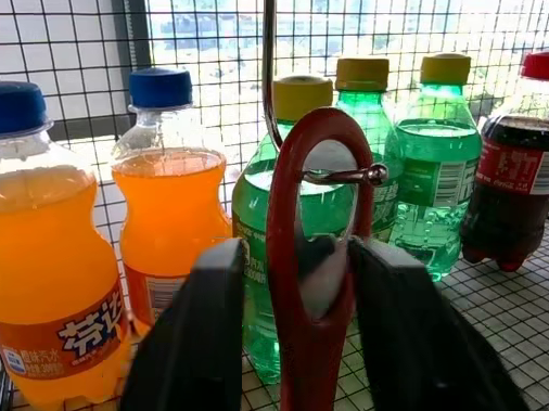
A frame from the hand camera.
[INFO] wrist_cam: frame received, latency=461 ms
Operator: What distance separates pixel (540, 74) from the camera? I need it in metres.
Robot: From the viewpoint of this photo, pixel (540, 74) is 0.312 metres away.
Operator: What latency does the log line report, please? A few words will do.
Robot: 461 ms
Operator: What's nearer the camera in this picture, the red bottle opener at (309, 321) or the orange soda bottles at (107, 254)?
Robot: Between the red bottle opener at (309, 321) and the orange soda bottles at (107, 254), the lens is nearest to the red bottle opener.
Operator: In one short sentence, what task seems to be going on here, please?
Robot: The gripper seems to be hanging a red bottle opener on a metal hook or taking it off.
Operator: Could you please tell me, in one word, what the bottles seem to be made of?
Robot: Plastic
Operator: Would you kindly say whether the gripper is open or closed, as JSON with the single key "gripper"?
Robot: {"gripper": "closed"}
